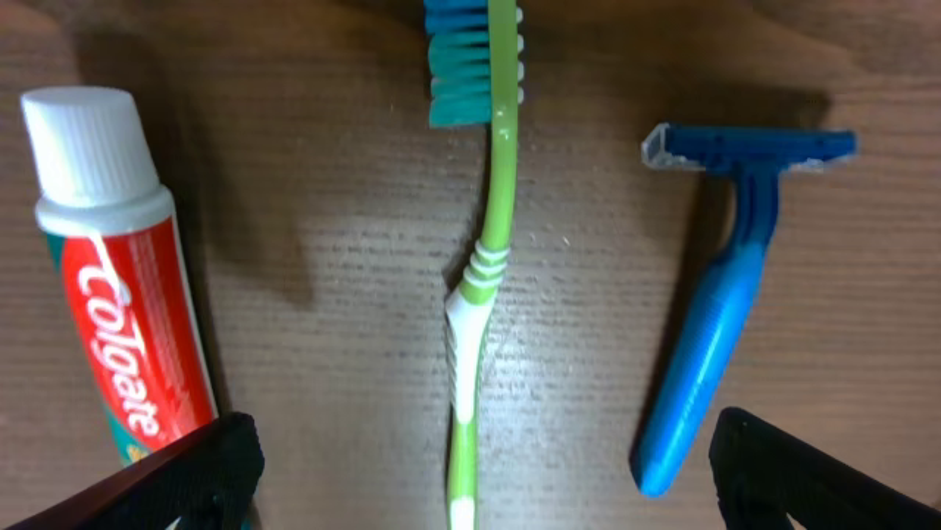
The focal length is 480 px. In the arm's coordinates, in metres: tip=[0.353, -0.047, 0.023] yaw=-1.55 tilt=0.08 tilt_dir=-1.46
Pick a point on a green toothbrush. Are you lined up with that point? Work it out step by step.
Green toothbrush: at (482, 280)
Where the gripper would land: (463, 362)
Offset right in the image ≈ 0.004 m
Offset up in the image ≈ 0.022 m
Image right, in the arm's axes = (cos(yaw), sin(yaw)) = (cos(-1.55), sin(-1.55)) = (0.021, -1.000)
Image up, in the arm's axes = (-sin(yaw), cos(yaw)) = (1.000, 0.021)
Move = offset right × image right + offset up × image up = 0.004 × (0.021, -1.000) + 0.022 × (1.000, 0.021) = (0.022, -0.004) m
Goal = tip + move = (0.353, -0.047) + (0.022, -0.004) = (0.375, -0.051) m
Length of the move = √(0.022² + (-0.004)²) = 0.022 m
Lined up (within 0.02 m)? 0.022 ≥ 0.02, so no
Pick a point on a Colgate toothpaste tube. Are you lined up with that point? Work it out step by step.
Colgate toothpaste tube: at (113, 280)
Where the gripper would land: (463, 362)
Offset right in the image ≈ -0.067 m
Offset up in the image ≈ 0.029 m
Image right, in the arm's axes = (cos(yaw), sin(yaw)) = (cos(-1.55), sin(-1.55)) = (0.021, -1.000)
Image up, in the arm's axes = (-sin(yaw), cos(yaw)) = (1.000, 0.021)
Move = offset right × image right + offset up × image up = -0.067 × (0.021, -1.000) + 0.029 × (1.000, 0.021) = (0.028, 0.068) m
Goal = tip + move = (0.353, -0.047) + (0.028, 0.068) = (0.381, 0.021) m
Length of the move = √(0.028² + 0.068²) = 0.074 m
Lined up (within 0.02 m)? 0.074 ≥ 0.02, so no
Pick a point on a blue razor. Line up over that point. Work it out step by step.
Blue razor: at (718, 339)
Where the gripper would land: (463, 362)
Offset right in the image ≈ 0.059 m
Offset up in the image ≈ 0.009 m
Image right, in the arm's axes = (cos(yaw), sin(yaw)) = (cos(-1.55), sin(-1.55)) = (0.021, -1.000)
Image up, in the arm's axes = (-sin(yaw), cos(yaw)) = (1.000, 0.021)
Move = offset right × image right + offset up × image up = 0.059 × (0.021, -1.000) + 0.009 × (1.000, 0.021) = (0.010, -0.059) m
Goal = tip + move = (0.353, -0.047) + (0.010, -0.059) = (0.363, -0.106) m
Length of the move = √(0.010² + (-0.059)²) = 0.060 m
Lined up to begin with (within 0.02 m)? 0.060 ≥ 0.02, so no
